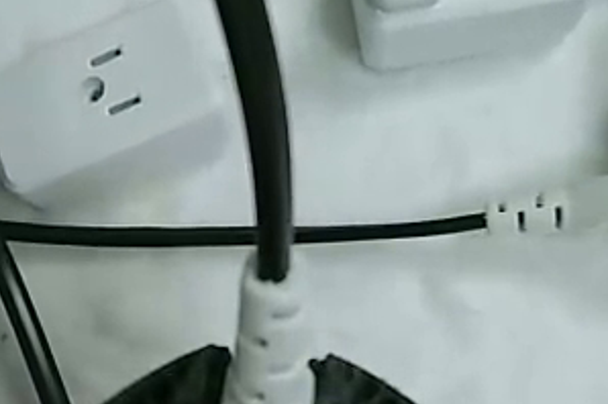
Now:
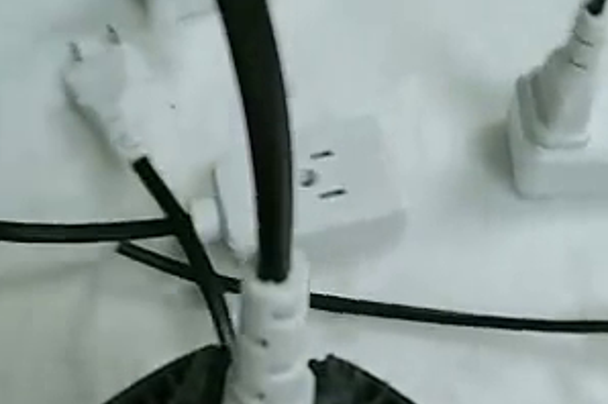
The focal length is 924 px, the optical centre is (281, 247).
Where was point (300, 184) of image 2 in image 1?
[91, 101]
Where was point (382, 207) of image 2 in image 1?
[193, 113]
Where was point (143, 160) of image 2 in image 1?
out of view
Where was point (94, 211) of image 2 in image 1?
out of view
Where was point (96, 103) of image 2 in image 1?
out of view
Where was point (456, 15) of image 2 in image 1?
out of view
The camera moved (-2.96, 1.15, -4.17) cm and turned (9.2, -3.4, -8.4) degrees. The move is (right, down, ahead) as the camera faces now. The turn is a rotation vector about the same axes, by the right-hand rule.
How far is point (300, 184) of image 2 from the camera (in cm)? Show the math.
In image 1: (91, 101)
Lens distortion: small
With the camera's turn undone = (91, 101) rotated by (-9.2, 3.4, 8.4) degrees = (162, 229)
Disparity in x = 162 - 300 = -138 px
Pixels from centre = 162 - 281 = -119 px
Depth = (focal length × move right - pixels from centre × move ahead) / disparity = (924 × (-2.96) - (-119) × (-4.17)) / (-138) = (-2735.04 - 496.23) / (-138) = -3231.27 / (-138) = 23.4 cm
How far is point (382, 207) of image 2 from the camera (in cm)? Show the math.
In image 1: (193, 113)
Lens distortion: small
With the camera's turn undone = (193, 113) rotated by (-9.2, 3.4, 8.4) degrees = (258, 255)
Disparity in x = 258 - 382 = -124 px
Pixels from centre = 258 - 281 = -23 px
Depth = (focal length × move right - pixels from centre × move ahead) / disparity = (924 × (-2.96) - (-23) × (-4.17)) / (-124) = (-2735.04 - 95.91) / (-124) = -2830.95 / (-124) = 22.8 cm
